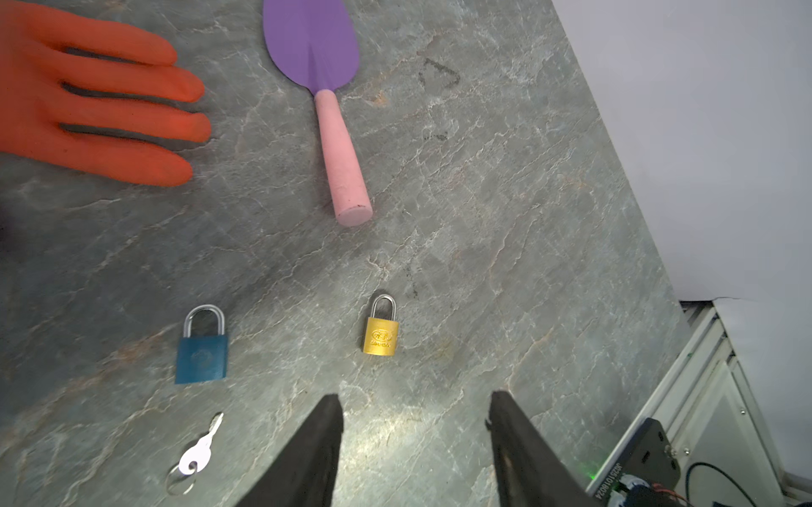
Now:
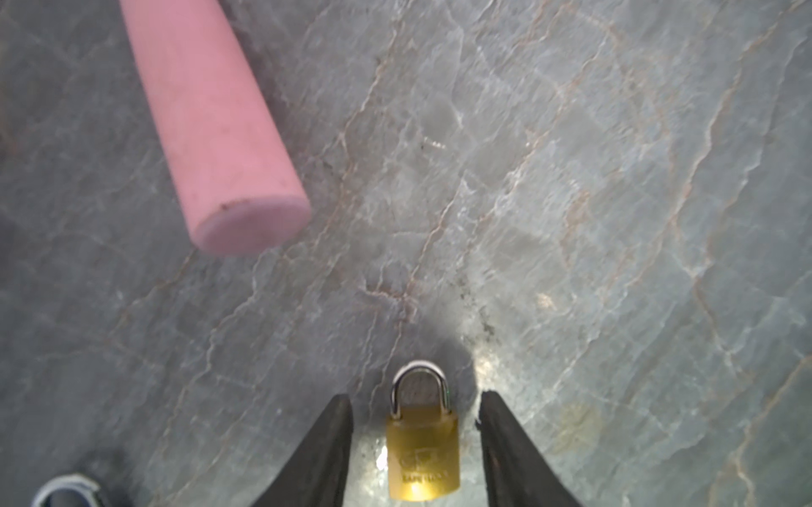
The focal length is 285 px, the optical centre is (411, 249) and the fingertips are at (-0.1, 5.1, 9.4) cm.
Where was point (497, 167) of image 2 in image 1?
[428, 228]
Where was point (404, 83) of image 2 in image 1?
[400, 187]
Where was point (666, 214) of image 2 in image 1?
[487, 266]
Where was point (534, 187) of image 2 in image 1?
[441, 240]
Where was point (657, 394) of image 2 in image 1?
[478, 342]
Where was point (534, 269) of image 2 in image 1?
[437, 272]
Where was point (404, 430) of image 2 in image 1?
[375, 320]
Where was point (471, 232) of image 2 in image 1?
[415, 250]
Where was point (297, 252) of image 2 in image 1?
[344, 236]
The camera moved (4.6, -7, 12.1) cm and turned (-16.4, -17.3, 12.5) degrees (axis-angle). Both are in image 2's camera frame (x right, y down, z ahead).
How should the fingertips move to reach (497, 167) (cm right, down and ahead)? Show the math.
In image 1: (428, 228)
Lens distortion: small, but non-square pixels can throw off triangulation
Depth ≈ 10.1 cm
Right of the camera ≈ 3.0 cm
Down from the camera ≈ -2.7 cm
From the fingertips = (right, down, depth) − fingertips = (3.0, -2.7, 10.1) − (-0.1, 5.1, 9.4) = (3.1, -7.8, 0.7) cm
Between the fingers? no
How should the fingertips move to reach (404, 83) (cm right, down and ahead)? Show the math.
In image 1: (400, 187)
Lens distortion: small, but non-square pixels can throw off triangulation
Depth ≈ 9.6 cm
Right of the camera ≈ -0.2 cm
Down from the camera ≈ -5.3 cm
From the fingertips = (right, down, depth) − fingertips = (-0.2, -5.3, 9.6) − (-0.1, 5.1, 9.4) = (-0.1, -10.4, 0.2) cm
Between the fingers? no
